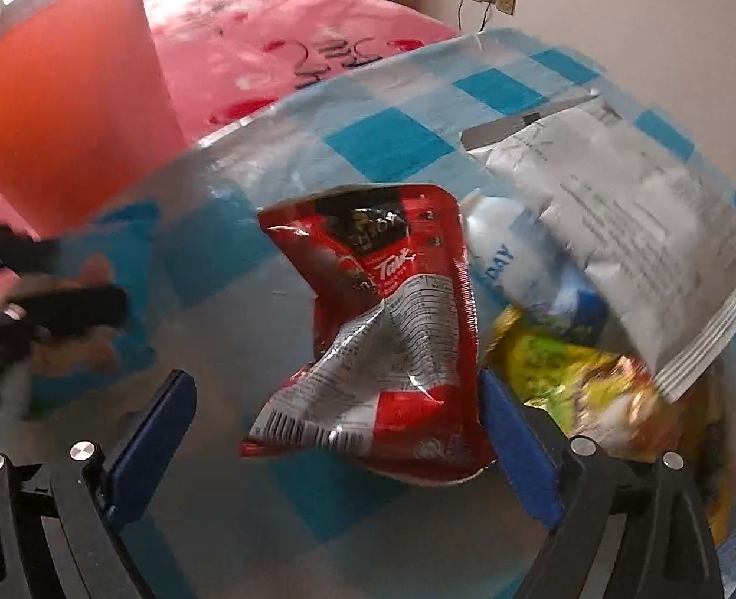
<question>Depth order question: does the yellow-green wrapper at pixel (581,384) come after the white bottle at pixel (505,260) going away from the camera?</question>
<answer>No.</answer>
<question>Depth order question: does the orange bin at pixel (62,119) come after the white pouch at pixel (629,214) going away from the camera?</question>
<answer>Yes.</answer>
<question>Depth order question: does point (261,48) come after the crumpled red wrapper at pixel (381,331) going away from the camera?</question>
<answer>Yes.</answer>
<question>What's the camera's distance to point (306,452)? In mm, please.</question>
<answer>123 mm or so.</answer>
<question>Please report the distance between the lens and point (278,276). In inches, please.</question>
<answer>Its depth is about 6.2 in.</answer>
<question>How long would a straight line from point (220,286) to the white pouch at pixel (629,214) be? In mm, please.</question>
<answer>It's about 171 mm.</answer>
